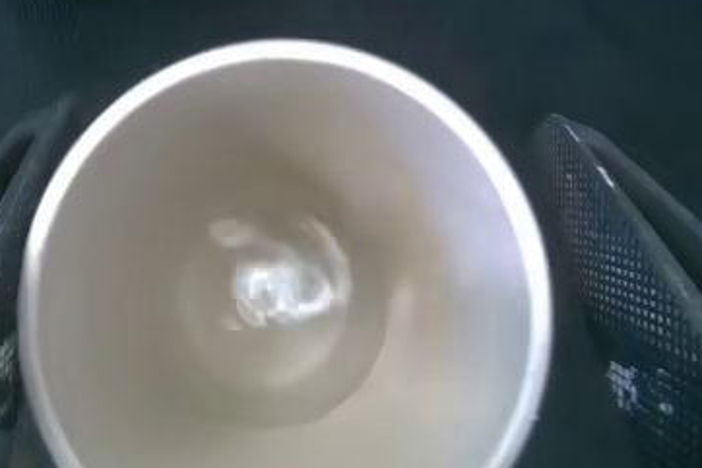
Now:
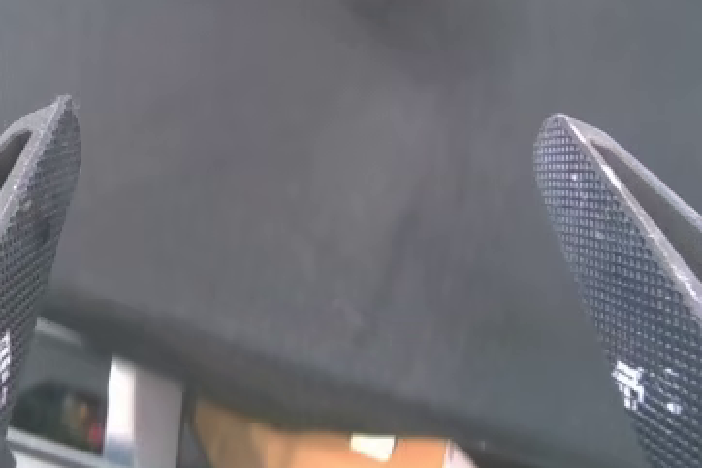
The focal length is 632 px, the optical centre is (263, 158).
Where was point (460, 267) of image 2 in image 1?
out of view
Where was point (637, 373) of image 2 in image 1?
on the gripper
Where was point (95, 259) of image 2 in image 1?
out of view
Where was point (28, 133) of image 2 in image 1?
on the gripper
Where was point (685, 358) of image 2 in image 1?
on the gripper
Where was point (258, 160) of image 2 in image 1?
out of view
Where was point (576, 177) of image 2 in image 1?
on the gripper
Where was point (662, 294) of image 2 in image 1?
on the gripper
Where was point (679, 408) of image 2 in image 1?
on the gripper
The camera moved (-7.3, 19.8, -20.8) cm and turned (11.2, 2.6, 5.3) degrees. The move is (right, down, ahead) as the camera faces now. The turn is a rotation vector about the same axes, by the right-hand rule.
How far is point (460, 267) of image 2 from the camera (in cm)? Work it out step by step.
Match in image 1: out of view, so can't triangulate
Depth ≈ 31.1 cm
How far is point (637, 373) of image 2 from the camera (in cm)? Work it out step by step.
Match in image 1: it moves with the camera, so can't triangulate
Depth ≈ 9.6 cm
